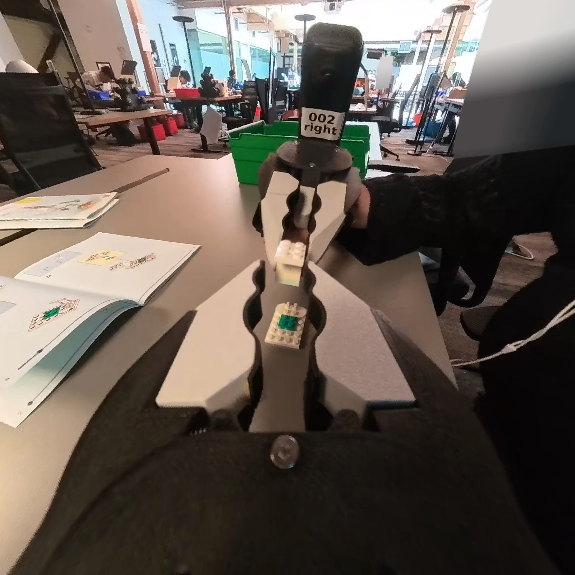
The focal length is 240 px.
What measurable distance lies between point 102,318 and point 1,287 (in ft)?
0.326

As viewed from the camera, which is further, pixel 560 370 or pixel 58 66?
pixel 58 66

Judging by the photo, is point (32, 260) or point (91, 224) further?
point (91, 224)

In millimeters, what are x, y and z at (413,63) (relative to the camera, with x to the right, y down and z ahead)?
(2397, -4273, 4593)

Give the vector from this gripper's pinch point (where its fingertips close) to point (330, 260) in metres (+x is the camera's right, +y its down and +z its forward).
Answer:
(0.059, -0.021, 0.176)

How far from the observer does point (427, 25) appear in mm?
4404

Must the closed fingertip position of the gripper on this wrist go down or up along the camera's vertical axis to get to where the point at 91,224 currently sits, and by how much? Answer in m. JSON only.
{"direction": "up", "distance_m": 0.090}

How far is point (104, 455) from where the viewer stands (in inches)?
2.07

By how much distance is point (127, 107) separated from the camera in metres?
2.738

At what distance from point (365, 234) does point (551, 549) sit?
30.1 cm

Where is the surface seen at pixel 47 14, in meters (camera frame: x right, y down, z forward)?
(-4.502, -5.120, 4.525)

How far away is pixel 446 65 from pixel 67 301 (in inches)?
263.85

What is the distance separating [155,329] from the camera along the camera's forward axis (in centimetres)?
23.3

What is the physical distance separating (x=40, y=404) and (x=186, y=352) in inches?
7.61

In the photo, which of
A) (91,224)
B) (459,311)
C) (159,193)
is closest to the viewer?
(91,224)

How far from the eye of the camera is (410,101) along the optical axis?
4.515 meters

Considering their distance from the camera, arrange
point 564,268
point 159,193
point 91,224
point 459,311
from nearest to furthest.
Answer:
point 564,268 → point 91,224 → point 159,193 → point 459,311

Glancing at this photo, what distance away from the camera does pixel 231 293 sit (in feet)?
0.343

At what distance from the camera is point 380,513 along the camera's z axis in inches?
1.66

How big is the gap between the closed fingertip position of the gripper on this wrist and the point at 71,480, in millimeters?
125

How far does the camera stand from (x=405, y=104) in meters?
3.524

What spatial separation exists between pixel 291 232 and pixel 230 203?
274 millimetres

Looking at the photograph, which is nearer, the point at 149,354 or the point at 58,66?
the point at 149,354

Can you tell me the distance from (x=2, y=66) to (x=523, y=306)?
8278 mm

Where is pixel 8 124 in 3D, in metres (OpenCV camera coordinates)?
(-1.599, -0.933, 1.383)

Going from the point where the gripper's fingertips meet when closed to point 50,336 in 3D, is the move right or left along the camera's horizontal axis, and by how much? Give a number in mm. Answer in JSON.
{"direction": "left", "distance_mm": 179}

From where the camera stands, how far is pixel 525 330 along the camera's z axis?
0.672ft
